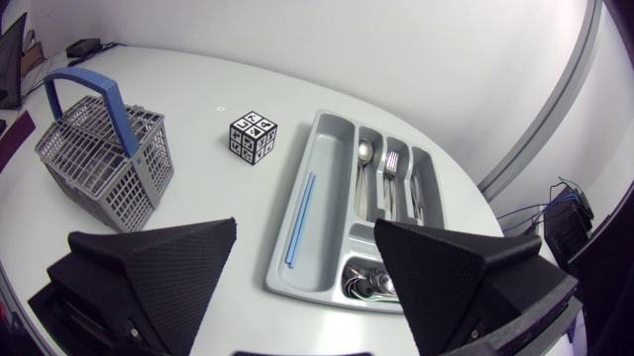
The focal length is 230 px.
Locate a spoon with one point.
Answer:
(366, 162)

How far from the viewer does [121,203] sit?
0.633ft

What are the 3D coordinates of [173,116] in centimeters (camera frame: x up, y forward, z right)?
(11.1, 42.5, -29.5)

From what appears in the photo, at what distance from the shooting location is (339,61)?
625mm

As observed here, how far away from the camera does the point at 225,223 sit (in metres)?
0.089

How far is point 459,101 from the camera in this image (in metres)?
0.608

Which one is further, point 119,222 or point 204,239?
point 119,222

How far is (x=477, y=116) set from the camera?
0.616 metres

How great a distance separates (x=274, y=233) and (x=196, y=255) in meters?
0.261

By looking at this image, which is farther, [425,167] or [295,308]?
[425,167]

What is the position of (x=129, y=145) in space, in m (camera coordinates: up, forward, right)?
(0.022, 0.186, -0.192)

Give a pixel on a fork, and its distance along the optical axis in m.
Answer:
[390, 170], 0.466 m

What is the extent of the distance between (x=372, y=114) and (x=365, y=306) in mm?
529

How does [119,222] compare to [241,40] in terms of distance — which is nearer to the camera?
[119,222]

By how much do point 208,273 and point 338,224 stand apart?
27.3cm

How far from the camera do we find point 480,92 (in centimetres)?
55.7

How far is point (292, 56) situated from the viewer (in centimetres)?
64.0

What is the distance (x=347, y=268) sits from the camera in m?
0.285

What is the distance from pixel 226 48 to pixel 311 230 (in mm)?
649

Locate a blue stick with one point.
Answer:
[298,220]
